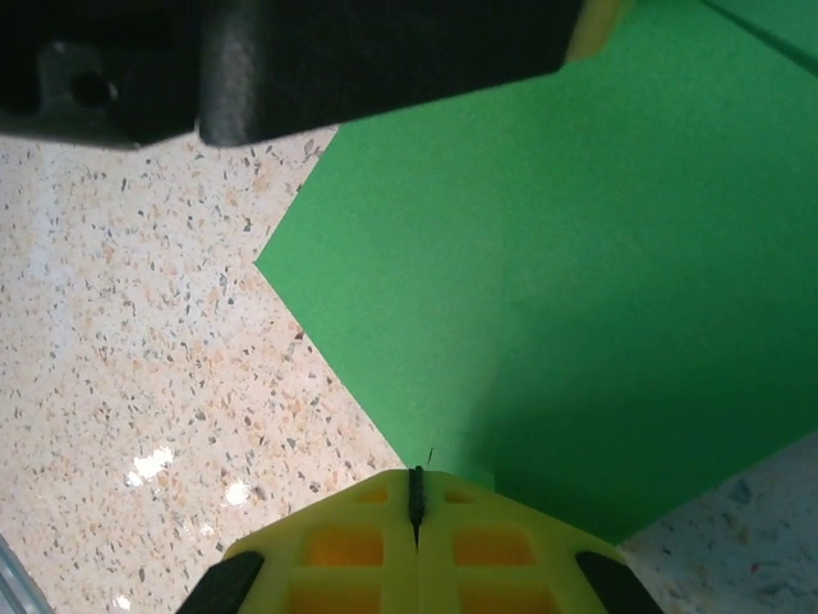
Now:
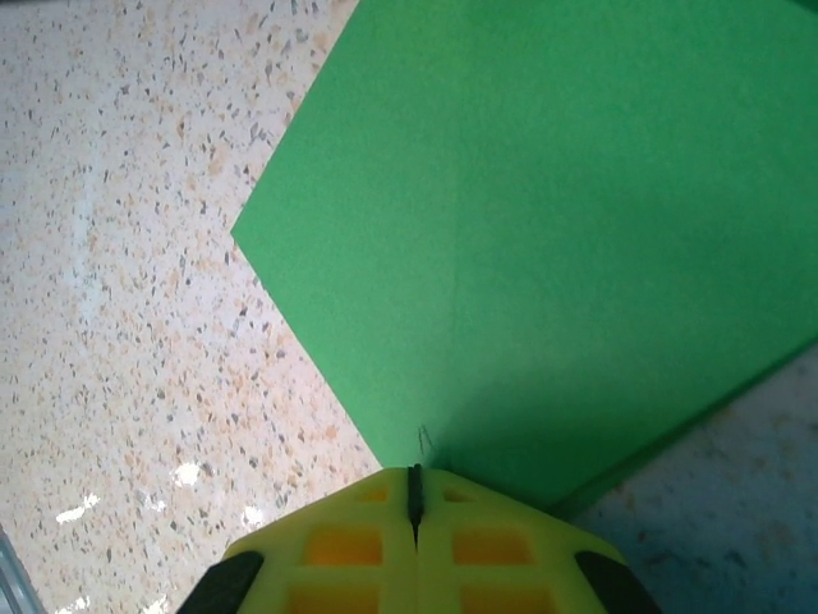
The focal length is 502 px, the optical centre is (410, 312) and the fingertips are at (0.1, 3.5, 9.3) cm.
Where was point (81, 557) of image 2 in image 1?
[107, 576]
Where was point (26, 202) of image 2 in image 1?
[23, 208]
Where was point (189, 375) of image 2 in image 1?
[235, 397]
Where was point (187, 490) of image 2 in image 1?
[235, 512]
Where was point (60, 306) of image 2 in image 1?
[71, 319]
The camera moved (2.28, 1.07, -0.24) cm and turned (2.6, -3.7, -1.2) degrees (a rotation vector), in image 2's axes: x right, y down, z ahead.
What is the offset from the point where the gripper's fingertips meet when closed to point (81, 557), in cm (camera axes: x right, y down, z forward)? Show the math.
Same point in image 1: (107, 576)
Lens distortion: small
Corrected for the turn = (107, 576) rotated by (-2.6, 3.7, 1.2) degrees = (137, 589)
Shift in x = 137 − 81 = 56 px
Pixels from centre = 137 − 410 = -273 px
Depth = (focal length × move right − pixels from centre × move ahead) / shift = (502 × 2.28 − (-273) × (-0.24)) / 56 = (1144.56 − 65.52) / 56 = 1079.04 / 56 = 19.3 cm
Right of the camera ≈ -12.8 cm
Down from the camera ≈ 9.5 cm
From the fingertips = (right, down, depth) − fingertips = (-12.8, 9.5, 19.3) − (0.1, 3.5, 9.3) = (-12.9, 6.0, 10.0) cm
Between the fingers? no
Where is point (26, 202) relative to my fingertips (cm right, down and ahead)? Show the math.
Same point in image 1: (23, 208)
Lens distortion: small
Corrected for the turn = (23, 208) rotated by (-2.6, 3.7, 1.2) degrees = (77, 228)
Shift in x = 77 − 26 = 51 px
Pixels from centre = 77 − 410 = -333 px
Depth = (focal length × move right − pixels from centre × move ahead) / shift = (502 × 2.28 − (-333) × (-0.24)) / 51 = (1144.56 − 79.92) / 51 = 1064.64 / 51 = 20.9 cm
Right of the camera ≈ -16.3 cm
Down from the camera ≈ -4.6 cm
From the fingertips = (right, down, depth) − fingertips = (-16.3, -4.6, 20.9) − (0.1, 3.5, 9.3) = (-16.4, -8.1, 11.6) cm
Between the fingers? no
